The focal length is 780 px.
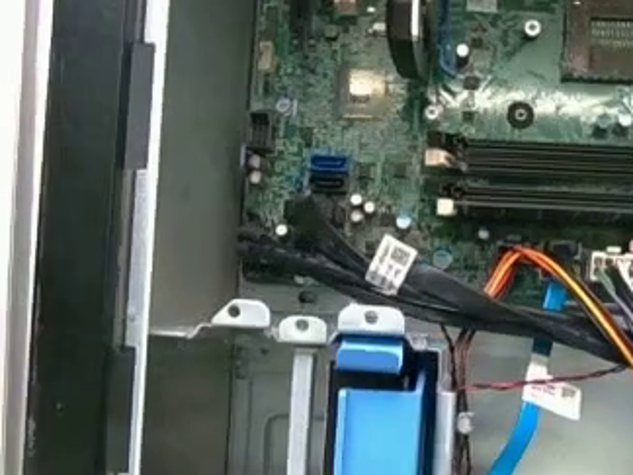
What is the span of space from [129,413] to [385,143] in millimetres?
188

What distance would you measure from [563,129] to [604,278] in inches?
2.94

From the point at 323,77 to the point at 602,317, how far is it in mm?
165

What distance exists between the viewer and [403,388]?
202mm

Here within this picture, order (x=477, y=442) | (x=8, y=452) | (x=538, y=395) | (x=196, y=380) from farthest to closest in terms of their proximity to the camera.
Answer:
1. (x=8, y=452)
2. (x=477, y=442)
3. (x=196, y=380)
4. (x=538, y=395)

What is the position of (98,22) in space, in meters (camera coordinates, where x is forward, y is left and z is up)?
(0.203, 0.052, 0.052)

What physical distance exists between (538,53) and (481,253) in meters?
0.092

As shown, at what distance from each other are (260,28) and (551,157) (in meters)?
0.142

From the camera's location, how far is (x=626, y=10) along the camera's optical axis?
33.3 cm

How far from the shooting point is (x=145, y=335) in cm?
20.1

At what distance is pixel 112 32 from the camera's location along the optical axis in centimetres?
20.2

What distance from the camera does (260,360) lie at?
36.2cm

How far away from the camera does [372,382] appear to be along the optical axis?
0.201 metres

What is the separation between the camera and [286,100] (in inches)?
14.04

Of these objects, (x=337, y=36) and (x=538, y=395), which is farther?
(x=337, y=36)

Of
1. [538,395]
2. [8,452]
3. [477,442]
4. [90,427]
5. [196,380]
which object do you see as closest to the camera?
[90,427]

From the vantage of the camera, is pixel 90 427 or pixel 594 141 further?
pixel 594 141

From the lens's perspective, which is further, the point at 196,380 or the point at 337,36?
the point at 337,36

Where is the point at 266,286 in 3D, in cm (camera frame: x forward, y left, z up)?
(35.7, 2.2, -2.3)

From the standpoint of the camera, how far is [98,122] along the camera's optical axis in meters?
0.200

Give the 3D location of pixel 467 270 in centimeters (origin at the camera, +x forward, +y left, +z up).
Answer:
(33.3, -6.6, -1.4)

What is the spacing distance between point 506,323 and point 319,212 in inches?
3.19

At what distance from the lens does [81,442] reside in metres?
0.193
